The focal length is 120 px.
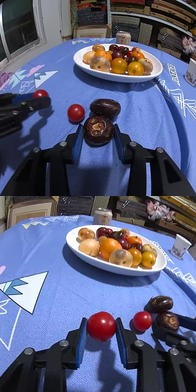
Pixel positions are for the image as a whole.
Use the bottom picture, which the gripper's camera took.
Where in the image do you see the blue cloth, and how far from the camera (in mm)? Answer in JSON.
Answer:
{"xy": [57, 289], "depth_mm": 180}

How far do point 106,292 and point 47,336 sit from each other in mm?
113

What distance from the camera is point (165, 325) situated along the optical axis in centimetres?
14.1

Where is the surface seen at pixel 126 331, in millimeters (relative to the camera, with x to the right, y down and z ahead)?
(24, 32, 94)

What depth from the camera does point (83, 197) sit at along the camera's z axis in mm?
941

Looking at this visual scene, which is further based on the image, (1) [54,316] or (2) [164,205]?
(2) [164,205]

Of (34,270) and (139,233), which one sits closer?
(34,270)

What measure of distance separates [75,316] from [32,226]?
44.5 centimetres

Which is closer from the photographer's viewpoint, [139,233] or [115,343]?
[115,343]

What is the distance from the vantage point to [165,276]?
10.22 inches

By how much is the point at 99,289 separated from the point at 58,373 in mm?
153

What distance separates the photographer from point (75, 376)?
0.103 m

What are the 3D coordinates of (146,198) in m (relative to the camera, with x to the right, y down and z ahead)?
(0.566, -1.144, 0.958)

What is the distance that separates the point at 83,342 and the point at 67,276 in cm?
13.8

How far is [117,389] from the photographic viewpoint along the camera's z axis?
97 mm

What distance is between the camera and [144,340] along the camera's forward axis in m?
0.143

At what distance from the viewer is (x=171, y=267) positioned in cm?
29.9

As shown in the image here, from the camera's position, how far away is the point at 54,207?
92.0cm
